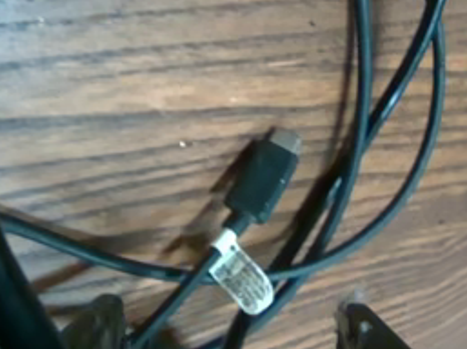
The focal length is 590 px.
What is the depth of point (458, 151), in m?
0.22
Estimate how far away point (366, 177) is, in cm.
19.3
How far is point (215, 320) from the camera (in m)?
0.17
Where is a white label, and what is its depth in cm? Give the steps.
Location: (235, 271)
Edge pixels: (214, 243), (264, 308)
Apparent span = √((264 − 214)² + (308 − 243)²) = 82 px
Real span ≈ 2.3 cm
Depth = focal length × real span / apparent span = 590 × 2.3 / 82 = 16.5 cm
